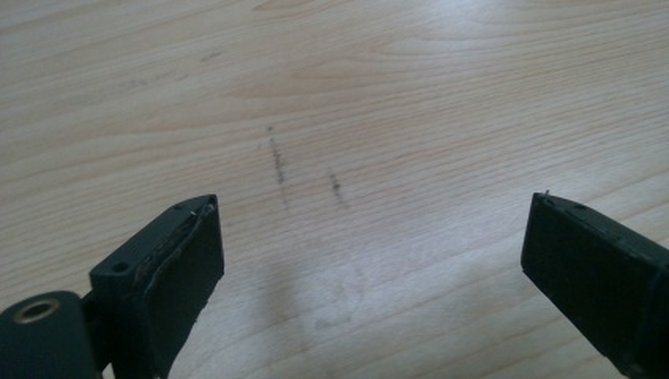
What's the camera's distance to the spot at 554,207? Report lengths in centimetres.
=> 8.1 centimetres.
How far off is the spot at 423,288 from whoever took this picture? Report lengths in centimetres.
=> 12.0 centimetres.
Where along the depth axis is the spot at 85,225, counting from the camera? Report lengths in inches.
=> 5.6 inches.
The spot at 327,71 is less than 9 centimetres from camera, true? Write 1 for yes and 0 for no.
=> 0
